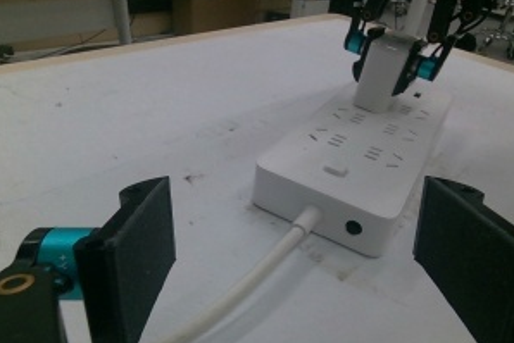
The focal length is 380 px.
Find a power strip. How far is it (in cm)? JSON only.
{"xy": [344, 166], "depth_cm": 22.1}
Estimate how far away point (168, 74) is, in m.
0.390
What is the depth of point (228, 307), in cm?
16.7
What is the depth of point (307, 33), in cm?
56.8
